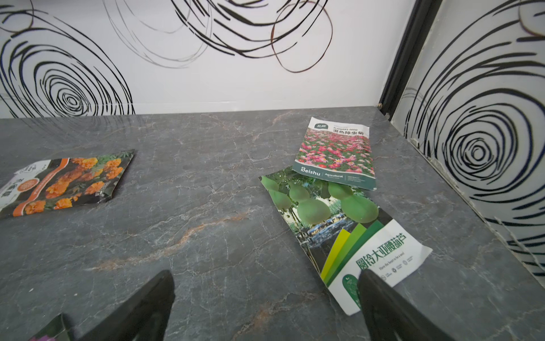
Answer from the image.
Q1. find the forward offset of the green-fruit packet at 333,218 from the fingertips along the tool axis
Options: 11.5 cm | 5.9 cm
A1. 11.5 cm

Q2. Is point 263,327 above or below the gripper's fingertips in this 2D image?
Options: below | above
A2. below

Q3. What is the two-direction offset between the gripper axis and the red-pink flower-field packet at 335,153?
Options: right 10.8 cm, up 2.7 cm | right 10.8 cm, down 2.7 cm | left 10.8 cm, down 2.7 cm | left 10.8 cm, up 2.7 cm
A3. right 10.8 cm, down 2.7 cm

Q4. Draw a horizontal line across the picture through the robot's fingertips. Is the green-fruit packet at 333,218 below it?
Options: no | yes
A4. no

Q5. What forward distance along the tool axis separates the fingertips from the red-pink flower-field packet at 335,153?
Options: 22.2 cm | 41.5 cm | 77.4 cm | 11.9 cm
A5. 22.2 cm

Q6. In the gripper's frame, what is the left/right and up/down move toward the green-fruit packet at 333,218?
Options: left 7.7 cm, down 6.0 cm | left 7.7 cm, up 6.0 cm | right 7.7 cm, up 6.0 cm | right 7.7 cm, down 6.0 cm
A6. right 7.7 cm, down 6.0 cm

